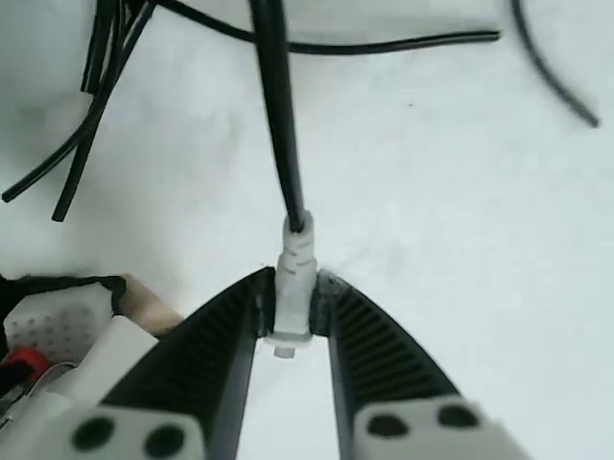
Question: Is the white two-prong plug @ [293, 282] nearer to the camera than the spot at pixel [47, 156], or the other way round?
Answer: white two-prong plug @ [293, 282]

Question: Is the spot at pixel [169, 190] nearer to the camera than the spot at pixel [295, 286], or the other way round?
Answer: spot at pixel [295, 286]

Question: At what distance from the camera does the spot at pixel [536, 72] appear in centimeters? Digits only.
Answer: 15.3

